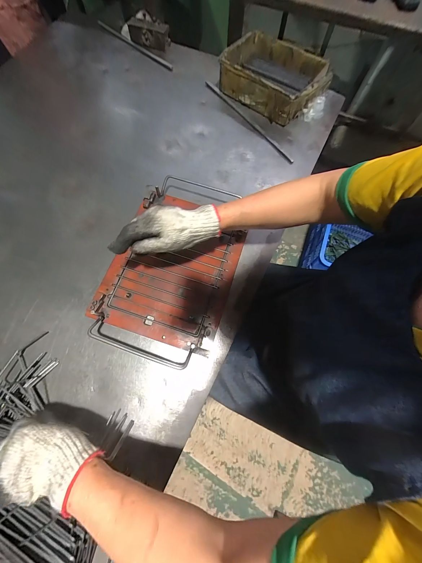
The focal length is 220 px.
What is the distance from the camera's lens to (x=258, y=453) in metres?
0.96

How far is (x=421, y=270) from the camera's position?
0.672ft

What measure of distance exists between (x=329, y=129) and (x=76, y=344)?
2.633ft

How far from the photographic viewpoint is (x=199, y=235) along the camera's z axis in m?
0.34

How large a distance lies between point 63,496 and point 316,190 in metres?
0.51

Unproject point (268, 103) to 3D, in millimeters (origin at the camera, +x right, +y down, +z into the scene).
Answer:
(149, -457, 566)

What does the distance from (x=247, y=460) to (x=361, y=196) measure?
110.6 cm

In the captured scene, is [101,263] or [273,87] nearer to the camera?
[101,263]

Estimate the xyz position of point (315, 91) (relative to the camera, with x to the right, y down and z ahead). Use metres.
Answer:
(0.258, -0.468, 0.544)

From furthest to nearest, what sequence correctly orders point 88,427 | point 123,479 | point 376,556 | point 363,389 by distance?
point 88,427
point 123,479
point 363,389
point 376,556

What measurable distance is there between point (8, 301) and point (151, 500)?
1.406 feet

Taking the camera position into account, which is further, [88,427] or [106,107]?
[106,107]

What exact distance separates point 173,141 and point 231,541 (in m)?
0.71

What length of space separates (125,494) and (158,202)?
1.589ft

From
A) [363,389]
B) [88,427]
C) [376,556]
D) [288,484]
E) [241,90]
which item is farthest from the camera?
[288,484]

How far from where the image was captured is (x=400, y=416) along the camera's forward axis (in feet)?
0.56

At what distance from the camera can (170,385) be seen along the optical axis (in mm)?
396

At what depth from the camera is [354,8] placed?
566mm

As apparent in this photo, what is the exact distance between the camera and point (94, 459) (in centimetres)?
27.2

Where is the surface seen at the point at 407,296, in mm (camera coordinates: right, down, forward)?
(185, 14, 207)

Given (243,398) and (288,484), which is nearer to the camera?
(243,398)

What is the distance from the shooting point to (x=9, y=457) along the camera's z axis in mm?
265

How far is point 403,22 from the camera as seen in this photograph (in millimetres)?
585
